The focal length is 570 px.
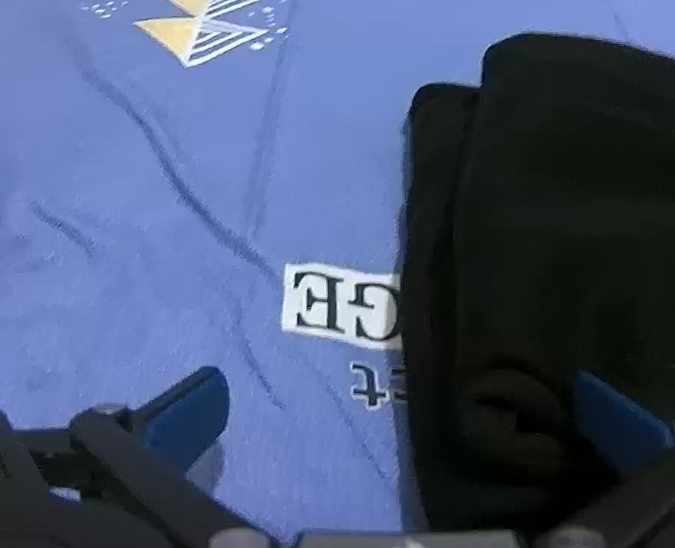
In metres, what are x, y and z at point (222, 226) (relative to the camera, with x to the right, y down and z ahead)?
(-0.051, -0.020, 0.248)

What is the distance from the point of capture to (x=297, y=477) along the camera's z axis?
0.18 m

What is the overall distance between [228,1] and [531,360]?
341mm

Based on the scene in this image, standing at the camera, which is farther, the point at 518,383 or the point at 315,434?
the point at 315,434

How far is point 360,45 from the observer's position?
1.129ft

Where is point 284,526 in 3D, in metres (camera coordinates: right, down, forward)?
(-0.019, 0.082, 0.173)

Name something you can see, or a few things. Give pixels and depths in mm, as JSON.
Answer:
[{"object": "pants", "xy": [640, 234], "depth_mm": 167}, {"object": "blue sheet", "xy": [211, 188], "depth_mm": 260}, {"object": "white label", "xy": [342, 307], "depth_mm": 228}]

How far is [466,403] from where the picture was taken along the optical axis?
0.14m

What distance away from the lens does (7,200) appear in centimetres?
25.1

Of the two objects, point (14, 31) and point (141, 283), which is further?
point (14, 31)

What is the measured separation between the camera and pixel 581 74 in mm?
208

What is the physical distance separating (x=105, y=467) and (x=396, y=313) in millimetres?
163

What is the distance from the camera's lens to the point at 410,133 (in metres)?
0.26

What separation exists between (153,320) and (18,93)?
0.647 feet

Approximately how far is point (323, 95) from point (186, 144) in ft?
0.27

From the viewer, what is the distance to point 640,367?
5.61 inches

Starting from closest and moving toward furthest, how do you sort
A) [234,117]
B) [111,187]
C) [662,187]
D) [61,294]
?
[662,187] → [61,294] → [111,187] → [234,117]

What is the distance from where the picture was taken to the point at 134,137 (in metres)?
0.28
